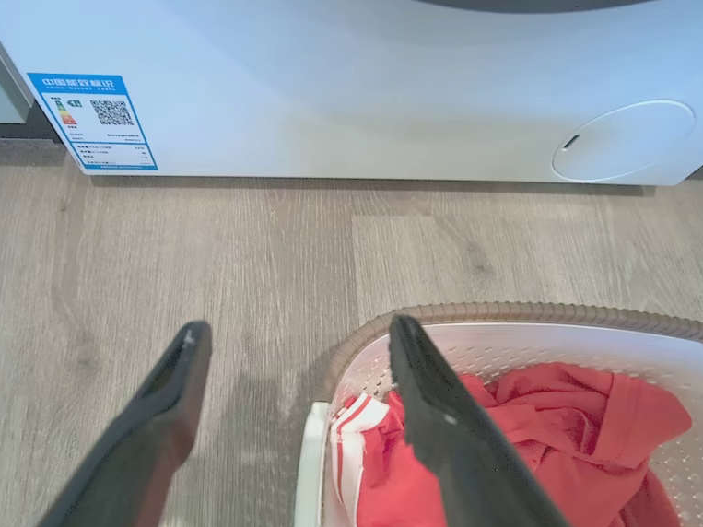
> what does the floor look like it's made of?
It looks like wood or wood-effect planks in a greyish brown.
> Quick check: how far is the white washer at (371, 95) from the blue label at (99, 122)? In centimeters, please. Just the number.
21.5
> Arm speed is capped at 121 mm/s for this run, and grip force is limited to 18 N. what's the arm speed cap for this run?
The arm speed is capped at 121 mm/s.
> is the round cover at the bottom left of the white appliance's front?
No, the round cover is at the bottom right of the front; a blue-and-white label is on the left.
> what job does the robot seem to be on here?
Probably handling laundry by a washer
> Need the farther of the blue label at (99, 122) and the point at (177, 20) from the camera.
blue label at (99, 122)
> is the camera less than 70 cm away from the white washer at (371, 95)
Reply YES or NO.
YES.
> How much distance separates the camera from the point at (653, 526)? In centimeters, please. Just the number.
32.6
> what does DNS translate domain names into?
IP addresses
